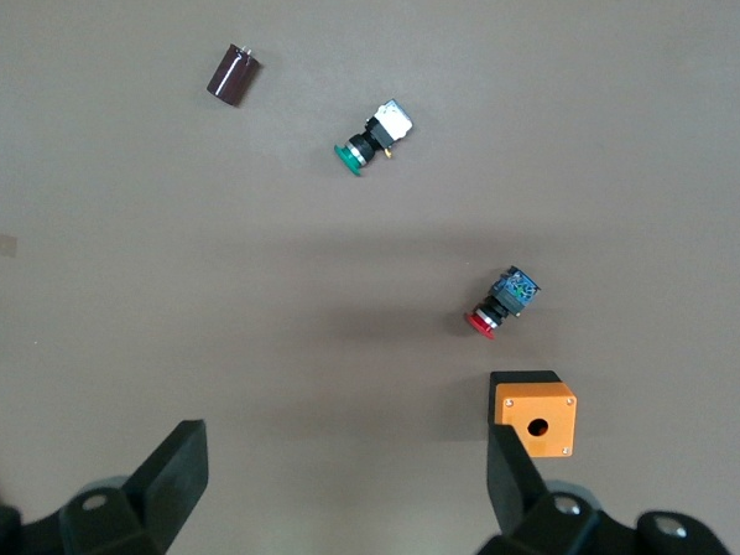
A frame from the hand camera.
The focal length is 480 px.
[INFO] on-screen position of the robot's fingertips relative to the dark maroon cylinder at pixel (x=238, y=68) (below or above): below
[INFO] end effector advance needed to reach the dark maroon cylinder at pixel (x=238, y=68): 324 mm
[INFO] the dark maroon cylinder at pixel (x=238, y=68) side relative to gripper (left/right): left
